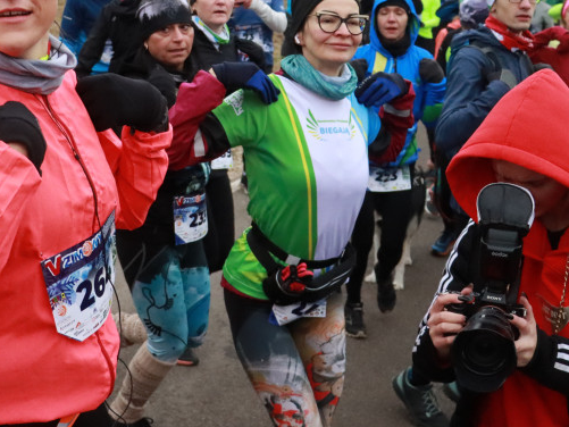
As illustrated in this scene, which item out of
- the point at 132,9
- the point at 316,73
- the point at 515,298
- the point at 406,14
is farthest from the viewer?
the point at 406,14

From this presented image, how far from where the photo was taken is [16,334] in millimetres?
1696

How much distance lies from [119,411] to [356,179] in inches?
64.7

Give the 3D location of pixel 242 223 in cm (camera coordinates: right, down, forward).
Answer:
(-39, 9, 723)

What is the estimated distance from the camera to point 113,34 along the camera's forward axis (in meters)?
4.16

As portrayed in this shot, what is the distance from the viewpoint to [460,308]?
2002 mm

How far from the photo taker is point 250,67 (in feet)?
9.75

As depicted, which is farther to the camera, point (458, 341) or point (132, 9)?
point (132, 9)

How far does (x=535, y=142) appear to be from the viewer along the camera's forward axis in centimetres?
208

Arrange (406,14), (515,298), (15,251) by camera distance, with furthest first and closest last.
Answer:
(406,14) → (515,298) → (15,251)

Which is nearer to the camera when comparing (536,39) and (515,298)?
(515,298)

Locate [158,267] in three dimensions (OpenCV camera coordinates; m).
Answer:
(-0.59, 0.25, 3.65)

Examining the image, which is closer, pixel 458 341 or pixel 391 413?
pixel 458 341

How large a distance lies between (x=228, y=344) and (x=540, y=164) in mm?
3232

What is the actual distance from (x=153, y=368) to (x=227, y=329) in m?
1.59

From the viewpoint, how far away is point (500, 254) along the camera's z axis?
186 centimetres

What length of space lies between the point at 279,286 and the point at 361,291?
10.6 feet

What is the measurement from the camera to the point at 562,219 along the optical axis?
7.04 feet

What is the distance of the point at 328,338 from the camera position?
10.1ft

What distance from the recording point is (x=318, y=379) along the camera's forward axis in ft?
10.2

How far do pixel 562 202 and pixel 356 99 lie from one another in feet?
5.17

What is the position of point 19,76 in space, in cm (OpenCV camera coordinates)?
(-59, -31, 171)

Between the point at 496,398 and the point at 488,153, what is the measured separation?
2.29 feet
